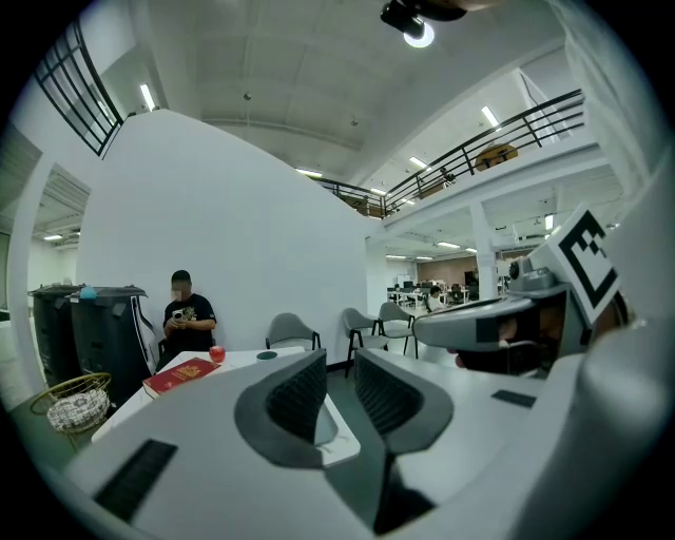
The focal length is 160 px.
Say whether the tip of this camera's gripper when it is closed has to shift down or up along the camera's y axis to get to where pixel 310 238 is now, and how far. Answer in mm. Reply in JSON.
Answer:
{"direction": "up", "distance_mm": 424}

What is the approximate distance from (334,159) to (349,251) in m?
5.467

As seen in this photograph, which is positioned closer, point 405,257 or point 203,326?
point 203,326

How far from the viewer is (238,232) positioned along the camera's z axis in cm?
144.9

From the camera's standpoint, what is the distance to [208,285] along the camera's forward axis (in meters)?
1.294

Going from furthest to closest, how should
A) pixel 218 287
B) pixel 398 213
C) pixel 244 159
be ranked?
1. pixel 398 213
2. pixel 244 159
3. pixel 218 287

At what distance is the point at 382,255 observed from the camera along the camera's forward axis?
5.281m

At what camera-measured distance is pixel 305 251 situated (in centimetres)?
173.4

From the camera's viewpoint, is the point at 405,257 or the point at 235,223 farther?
the point at 405,257

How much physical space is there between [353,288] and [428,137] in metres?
5.847

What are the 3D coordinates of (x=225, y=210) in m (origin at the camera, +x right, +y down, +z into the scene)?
(-1.156, -0.635, 1.394)

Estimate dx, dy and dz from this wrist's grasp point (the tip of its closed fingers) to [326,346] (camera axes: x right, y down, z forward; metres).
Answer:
(-0.129, 0.822, 1.644)

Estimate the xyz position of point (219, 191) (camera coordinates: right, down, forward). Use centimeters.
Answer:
(-124.8, -85.8, 137.1)

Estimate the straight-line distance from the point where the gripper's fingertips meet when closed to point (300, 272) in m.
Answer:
1.635

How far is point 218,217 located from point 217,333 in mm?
1164

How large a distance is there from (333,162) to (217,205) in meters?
5.778

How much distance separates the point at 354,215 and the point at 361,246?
1.387 feet

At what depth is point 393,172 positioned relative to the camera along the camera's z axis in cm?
555.1

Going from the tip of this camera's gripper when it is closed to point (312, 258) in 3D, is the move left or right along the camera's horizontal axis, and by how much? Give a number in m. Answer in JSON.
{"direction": "left", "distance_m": 0.279}

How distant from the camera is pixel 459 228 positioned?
3.549 metres

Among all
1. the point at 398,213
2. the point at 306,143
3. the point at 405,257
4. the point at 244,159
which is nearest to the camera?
the point at 244,159

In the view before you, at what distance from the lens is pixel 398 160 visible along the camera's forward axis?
16.349 ft

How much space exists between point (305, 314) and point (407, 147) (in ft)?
20.690

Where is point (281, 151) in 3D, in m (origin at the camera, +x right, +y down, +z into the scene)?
(-2.082, -4.502, 4.945)

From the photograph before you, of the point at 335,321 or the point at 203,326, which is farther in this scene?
the point at 335,321

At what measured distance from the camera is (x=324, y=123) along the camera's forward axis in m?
3.975

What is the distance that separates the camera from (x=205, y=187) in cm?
130.0
